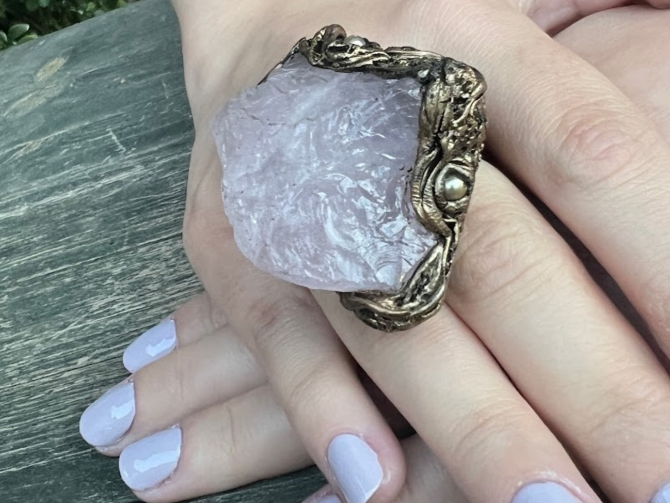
the ring at column 355, row 173 width across: 4 centimeters
camera range to the ring at column 355, row 173: 20 centimeters
